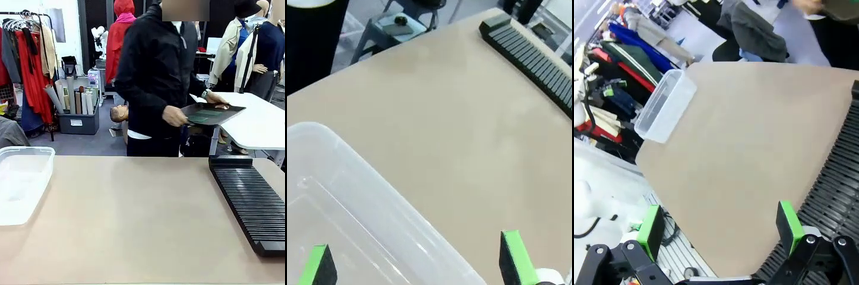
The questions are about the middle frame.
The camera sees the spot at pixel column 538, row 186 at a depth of 0.61 meters.
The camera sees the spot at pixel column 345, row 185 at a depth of 0.40 meters.
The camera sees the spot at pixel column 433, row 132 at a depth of 0.58 meters.
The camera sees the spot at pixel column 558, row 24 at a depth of 3.88 meters.
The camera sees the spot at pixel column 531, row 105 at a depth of 0.76 meters.
